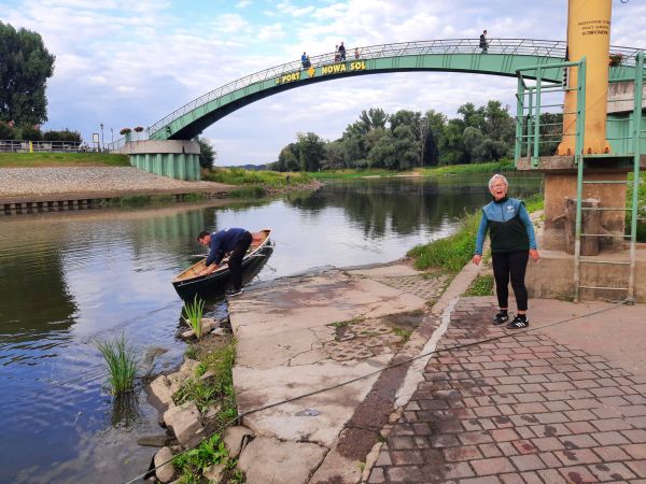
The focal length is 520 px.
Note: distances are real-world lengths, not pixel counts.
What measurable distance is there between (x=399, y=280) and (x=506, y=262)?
4.01m

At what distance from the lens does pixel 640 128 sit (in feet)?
20.7

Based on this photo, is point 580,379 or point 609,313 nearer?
point 580,379

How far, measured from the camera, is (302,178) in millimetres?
62062

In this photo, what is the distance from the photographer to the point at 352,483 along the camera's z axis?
317 centimetres

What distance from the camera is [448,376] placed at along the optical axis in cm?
454

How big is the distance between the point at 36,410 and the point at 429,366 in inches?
185

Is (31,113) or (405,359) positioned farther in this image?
(31,113)

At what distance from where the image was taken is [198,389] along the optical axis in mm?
5301

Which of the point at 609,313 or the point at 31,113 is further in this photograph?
the point at 31,113

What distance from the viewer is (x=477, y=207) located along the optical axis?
29.9 metres

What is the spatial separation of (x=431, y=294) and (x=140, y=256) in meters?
11.7

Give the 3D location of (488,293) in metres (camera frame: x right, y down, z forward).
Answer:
(2.35, 0.73, 7.42)

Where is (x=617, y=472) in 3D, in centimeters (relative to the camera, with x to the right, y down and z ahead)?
(172, 135, 306)

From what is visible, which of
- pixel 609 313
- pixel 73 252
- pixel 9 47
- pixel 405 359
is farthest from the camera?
pixel 9 47

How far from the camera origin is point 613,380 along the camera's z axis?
434 centimetres

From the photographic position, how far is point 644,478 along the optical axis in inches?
118

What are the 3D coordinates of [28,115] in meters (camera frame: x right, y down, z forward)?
(-34.24, -14.71, 60.78)

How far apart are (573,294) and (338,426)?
4.29 metres

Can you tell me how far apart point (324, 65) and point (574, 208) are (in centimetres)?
3198

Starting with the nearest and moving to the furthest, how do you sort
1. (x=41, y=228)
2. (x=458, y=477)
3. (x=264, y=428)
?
(x=458, y=477)
(x=264, y=428)
(x=41, y=228)

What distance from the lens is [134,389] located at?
6539 mm

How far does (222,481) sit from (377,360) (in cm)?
196
